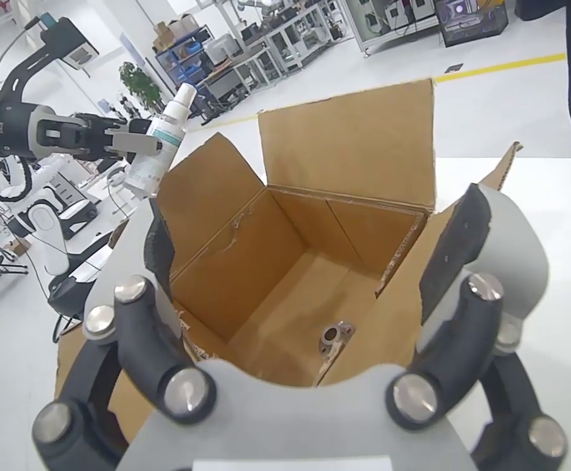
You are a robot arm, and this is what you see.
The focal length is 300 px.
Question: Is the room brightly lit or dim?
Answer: Brightly lit

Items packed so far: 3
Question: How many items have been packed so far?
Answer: So far, 3 items have been packed.

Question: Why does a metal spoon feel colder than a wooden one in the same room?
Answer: Metal conducts heat away from your hand faster than wood does.

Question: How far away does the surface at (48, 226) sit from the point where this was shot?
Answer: 198.1 centimetres

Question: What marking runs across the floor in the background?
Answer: A yellow line

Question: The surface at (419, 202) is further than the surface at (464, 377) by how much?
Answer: 21.6 centimetres

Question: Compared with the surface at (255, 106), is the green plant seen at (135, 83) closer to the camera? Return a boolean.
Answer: False

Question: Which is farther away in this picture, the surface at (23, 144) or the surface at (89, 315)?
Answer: The surface at (23, 144)

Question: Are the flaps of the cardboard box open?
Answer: Yes, they are open

